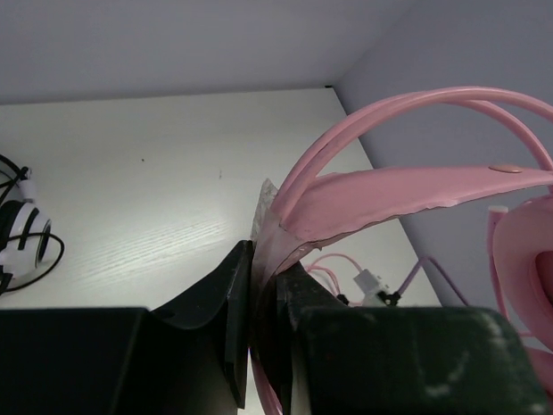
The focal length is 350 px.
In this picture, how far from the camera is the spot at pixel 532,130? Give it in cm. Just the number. 66.2
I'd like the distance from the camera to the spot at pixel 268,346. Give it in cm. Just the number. 11.3
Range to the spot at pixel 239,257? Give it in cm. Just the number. 12.3
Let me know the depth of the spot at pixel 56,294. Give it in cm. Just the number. 48.8
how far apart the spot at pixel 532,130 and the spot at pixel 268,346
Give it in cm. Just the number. 76.5
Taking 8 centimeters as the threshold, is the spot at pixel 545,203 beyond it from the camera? Yes
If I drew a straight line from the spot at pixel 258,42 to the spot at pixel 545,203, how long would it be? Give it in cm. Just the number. 62.6
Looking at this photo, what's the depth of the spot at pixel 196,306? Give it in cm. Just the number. 8.0
